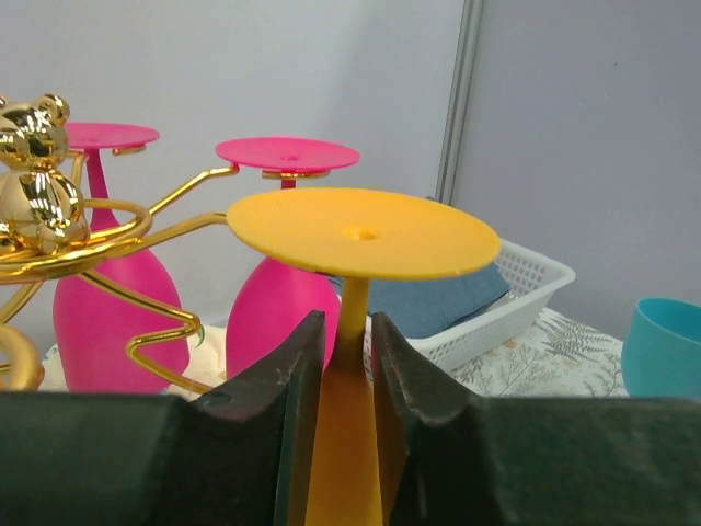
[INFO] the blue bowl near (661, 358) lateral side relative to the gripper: right
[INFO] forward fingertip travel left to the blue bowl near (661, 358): 9.0 centimetres
